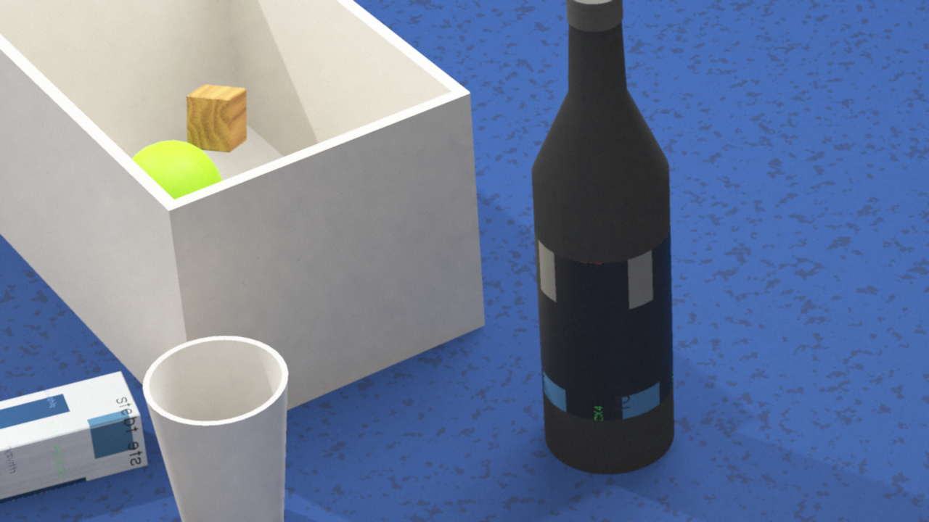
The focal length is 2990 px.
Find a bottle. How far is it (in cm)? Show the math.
Location: (603, 262)
Edge pixels: (535, 238), (670, 235)
Size in pixels = √((670 − 535)² + (238 − 235)²) = 135 px
Actual size ≈ 7.5 cm
Depth = focal length × actual size / size in pixels = 2990 × 7.5 / 135 = 166.1 cm
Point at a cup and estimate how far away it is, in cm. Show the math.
Location: (225, 451)
Edge pixels: (154, 429), (285, 429)
Size in pixels = 285 − 154 = 131 px
Actual size ≈ 7.2 cm
Depth = focal length × actual size / size in pixels = 2990 × 7.2 / 131 = 164.3 cm
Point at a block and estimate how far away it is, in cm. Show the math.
Location: (217, 117)
Edge pixels: (216, 85), (216, 151)
Size in pixels = 151 − 85 = 66 px
Actual size ≈ 4.1 cm
Depth = focal length × actual size / size in pixels = 2990 × 4.1 / 66 = 185.7 cm
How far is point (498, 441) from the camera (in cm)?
175.6
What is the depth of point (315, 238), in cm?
173.8
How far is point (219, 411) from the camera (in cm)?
169.6
